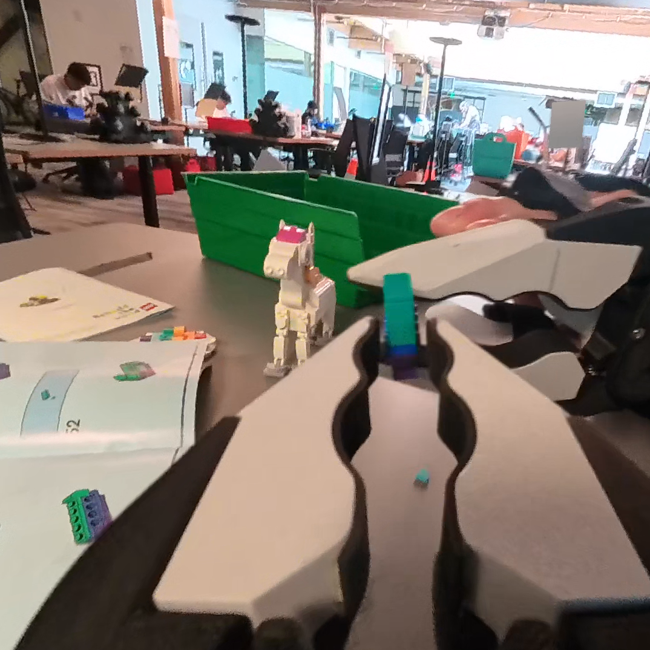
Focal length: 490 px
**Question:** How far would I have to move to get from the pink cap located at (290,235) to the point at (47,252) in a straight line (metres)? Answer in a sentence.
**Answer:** In the real scene, the pink cap located at (290,235) and the point at (47,252) are separated by 0.441 m, point to point.

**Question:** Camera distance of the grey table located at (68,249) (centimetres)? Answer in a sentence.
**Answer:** The z-distance from the camera to the grey table located at (68,249) is 68.5 cm.

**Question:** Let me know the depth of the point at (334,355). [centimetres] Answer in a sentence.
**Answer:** The point at (334,355) lies at roughly 11.4 cm from the camera.

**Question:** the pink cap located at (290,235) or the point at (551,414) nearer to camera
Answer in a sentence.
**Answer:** Of the pink cap located at (290,235) and the point at (551,414), the camera is closer to the point at (551,414).

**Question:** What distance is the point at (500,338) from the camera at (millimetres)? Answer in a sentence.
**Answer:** The camera is separated from the point at (500,338) by 202 mm.

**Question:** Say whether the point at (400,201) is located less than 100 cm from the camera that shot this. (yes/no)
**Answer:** yes

